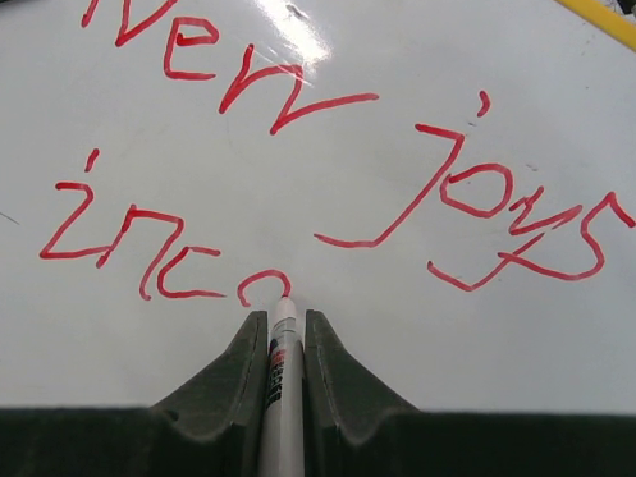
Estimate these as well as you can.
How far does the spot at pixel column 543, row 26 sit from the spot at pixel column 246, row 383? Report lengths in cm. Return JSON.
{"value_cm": 14.6}
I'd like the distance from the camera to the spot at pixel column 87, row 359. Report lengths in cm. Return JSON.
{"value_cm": 20.9}
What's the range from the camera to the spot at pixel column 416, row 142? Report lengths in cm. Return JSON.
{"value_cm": 17.6}
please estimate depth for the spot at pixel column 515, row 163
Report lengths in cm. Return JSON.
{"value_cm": 17.5}
